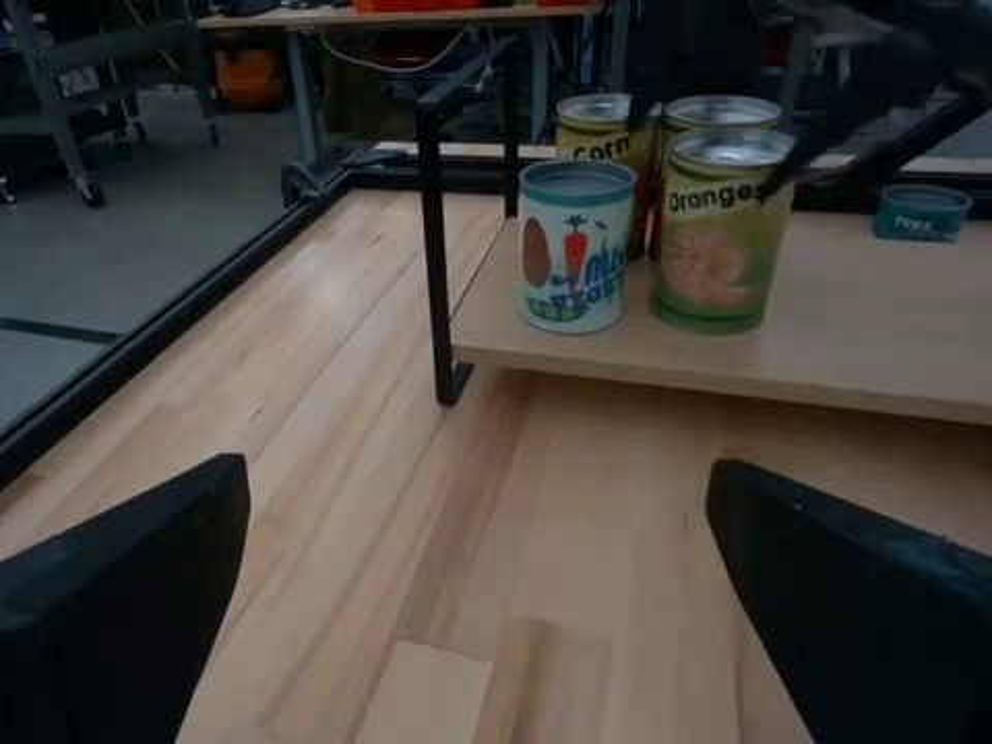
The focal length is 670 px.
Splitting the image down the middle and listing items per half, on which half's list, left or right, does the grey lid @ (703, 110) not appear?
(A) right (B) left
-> B
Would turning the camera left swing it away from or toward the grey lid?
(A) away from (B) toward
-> A
